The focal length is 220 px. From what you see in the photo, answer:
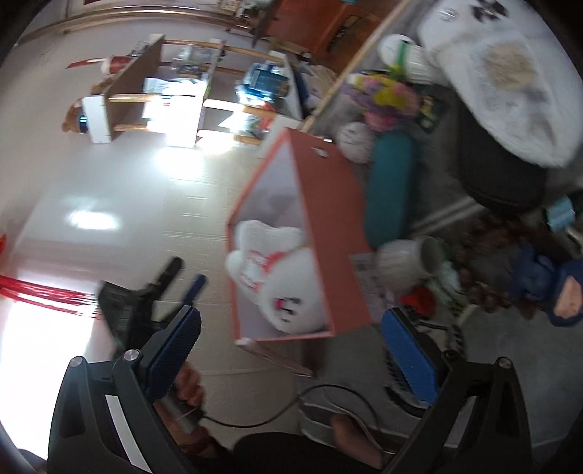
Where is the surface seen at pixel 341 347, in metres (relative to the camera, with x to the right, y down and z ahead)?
(0.094, 0.182, 0.345)

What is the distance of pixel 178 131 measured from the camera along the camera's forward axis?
57.1cm

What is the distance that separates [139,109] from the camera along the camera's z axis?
0.560 meters

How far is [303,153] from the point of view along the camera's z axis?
30.6 cm

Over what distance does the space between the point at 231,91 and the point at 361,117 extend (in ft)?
2.459

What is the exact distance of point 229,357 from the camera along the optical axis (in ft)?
1.587

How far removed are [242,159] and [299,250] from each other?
1.710 ft

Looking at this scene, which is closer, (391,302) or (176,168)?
(391,302)

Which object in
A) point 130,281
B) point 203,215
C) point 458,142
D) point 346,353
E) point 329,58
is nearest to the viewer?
point 458,142

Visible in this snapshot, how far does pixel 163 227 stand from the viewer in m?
0.533

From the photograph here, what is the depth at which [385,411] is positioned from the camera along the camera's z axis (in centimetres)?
23.8

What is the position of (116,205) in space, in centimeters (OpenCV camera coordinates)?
(-47.6, -10.0, 48.9)

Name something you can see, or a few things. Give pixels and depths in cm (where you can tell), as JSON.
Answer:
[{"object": "white knitted hat", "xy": [510, 88]}, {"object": "grey blanket", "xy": [528, 365]}, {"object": "blue doll", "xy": [547, 284]}, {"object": "white ribbed cup", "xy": [412, 261], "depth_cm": 20.3}, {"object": "teal case", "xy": [390, 186], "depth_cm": 25.3}]

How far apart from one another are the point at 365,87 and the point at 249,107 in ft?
1.557

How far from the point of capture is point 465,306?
0.571ft

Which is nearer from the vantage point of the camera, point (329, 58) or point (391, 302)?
point (391, 302)

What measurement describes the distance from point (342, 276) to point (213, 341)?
395mm

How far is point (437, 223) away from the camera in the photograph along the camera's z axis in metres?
0.218
